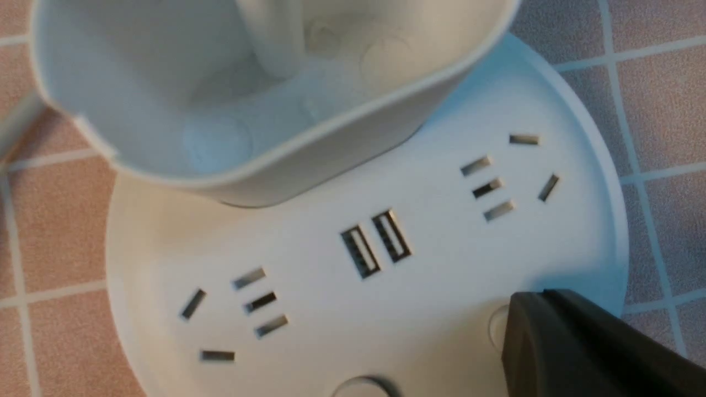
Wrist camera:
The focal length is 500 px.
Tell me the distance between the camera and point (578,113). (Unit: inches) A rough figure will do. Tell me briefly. Close to 5 in.
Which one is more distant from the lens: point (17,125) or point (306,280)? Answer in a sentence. Point (17,125) is the more distant one.
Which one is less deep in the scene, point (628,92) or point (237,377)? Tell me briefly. Going with point (237,377).
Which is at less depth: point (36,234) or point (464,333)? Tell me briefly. Going with point (464,333).
